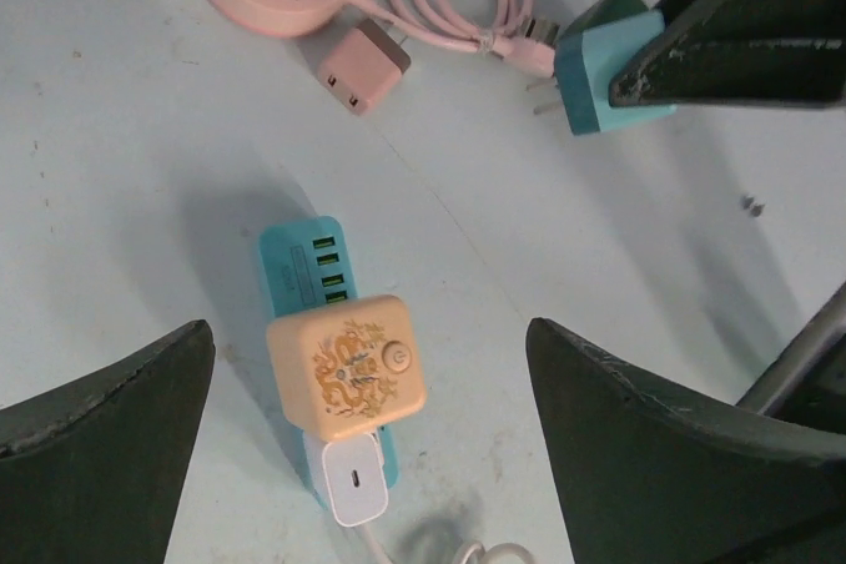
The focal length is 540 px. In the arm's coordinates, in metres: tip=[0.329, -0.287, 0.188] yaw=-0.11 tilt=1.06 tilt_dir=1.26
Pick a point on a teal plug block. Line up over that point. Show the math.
Teal plug block: at (597, 51)
Spot straight below the gripper: (305, 334)
Offset right in the picture ≈ 0.110 m
Offset up in the picture ≈ 0.117 m
Picture right, in the arm's axes = (cos(yaw), sin(yaw)) = (cos(-0.11), sin(-0.11)) = (0.994, -0.110)
Picture up, in the arm's axes = (-sin(yaw), cos(yaw)) = (0.110, 0.994)
Move = offset right × picture right + offset up × picture up = 0.110 × (0.994, -0.110) + 0.117 × (0.110, 0.994) = (0.122, 0.104) m
Goal = tip + move = (0.329, -0.287) + (0.122, 0.104) = (0.451, -0.183) m
Length of the move = √(0.122² + 0.104²) = 0.160 m
Lined up already (within 0.02 m)? 0.160 ≥ 0.02, so no
